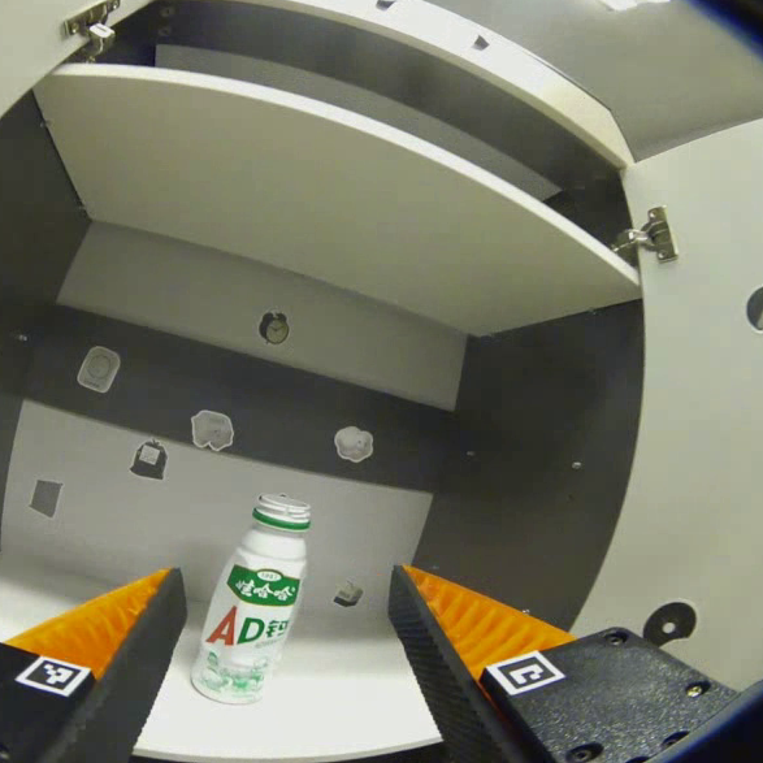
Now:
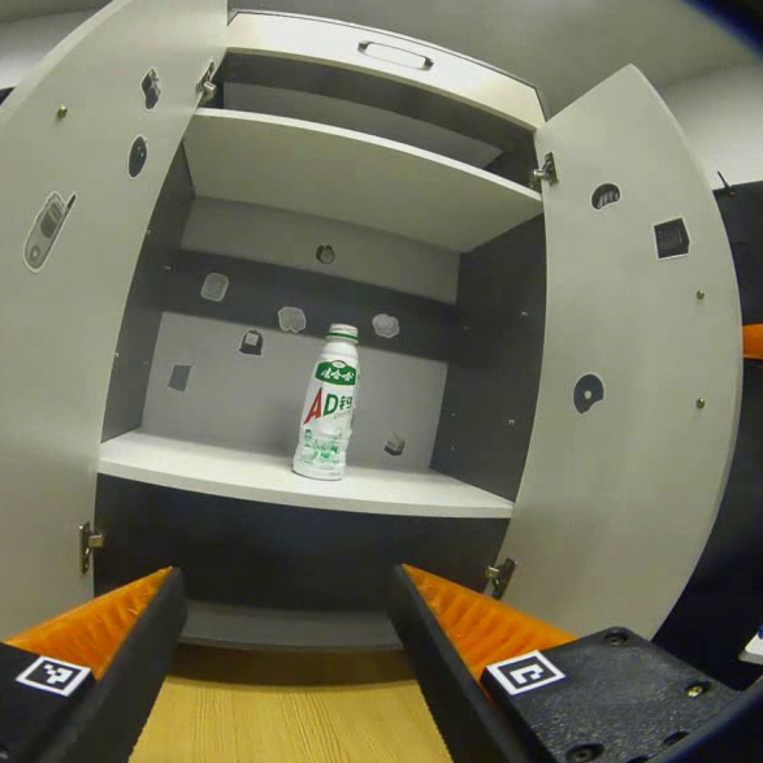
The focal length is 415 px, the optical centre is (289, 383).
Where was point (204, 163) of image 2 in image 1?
[104, 163]
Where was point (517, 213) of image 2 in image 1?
[592, 294]
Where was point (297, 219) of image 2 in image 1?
[239, 266]
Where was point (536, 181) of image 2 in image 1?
[629, 248]
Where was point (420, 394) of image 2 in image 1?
[391, 536]
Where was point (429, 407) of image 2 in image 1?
[401, 550]
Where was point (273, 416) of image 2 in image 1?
[177, 563]
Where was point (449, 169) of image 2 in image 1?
[518, 212]
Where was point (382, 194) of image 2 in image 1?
[384, 241]
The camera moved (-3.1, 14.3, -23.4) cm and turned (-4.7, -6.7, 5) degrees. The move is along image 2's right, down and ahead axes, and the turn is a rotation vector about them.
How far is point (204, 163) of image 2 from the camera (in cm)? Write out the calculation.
Same point in image 1: (104, 163)
Lens distortion: too large to triangulate
Depth ≈ 52.2 cm
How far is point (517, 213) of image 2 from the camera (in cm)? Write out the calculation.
Same point in image 1: (592, 294)
Lens distortion: too large to triangulate
Depth ≈ 49.2 cm
